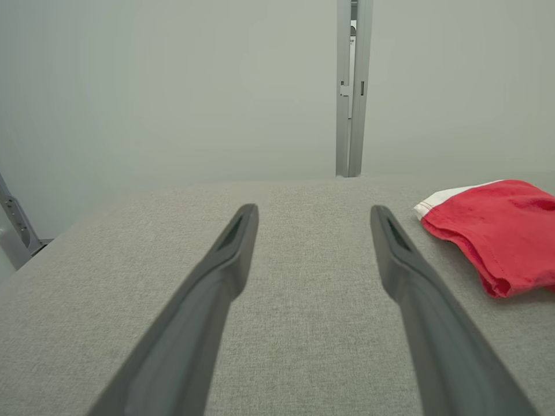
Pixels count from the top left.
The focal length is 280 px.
the surface at x=71, y=153 distance from lens - 33.0 inches
farther one between the surface at x=124, y=335 and the surface at x=344, y=58 - the surface at x=344, y=58
more remote of the surface at x=414, y=265 and the surface at x=54, y=73 - the surface at x=54, y=73
the surface at x=358, y=323 depth - 9.4 inches
